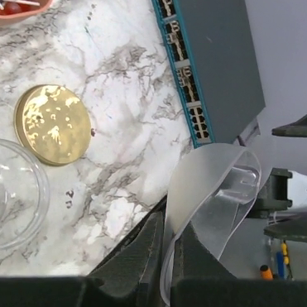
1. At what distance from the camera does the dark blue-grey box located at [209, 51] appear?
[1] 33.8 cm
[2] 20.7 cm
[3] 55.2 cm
[3] 55.2 cm
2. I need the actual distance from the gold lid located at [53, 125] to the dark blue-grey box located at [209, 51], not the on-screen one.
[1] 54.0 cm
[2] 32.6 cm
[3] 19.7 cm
[2] 32.6 cm
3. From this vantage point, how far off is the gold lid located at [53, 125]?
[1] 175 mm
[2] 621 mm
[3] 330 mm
[3] 330 mm
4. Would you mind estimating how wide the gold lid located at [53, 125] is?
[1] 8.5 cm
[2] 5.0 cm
[1] 8.5 cm
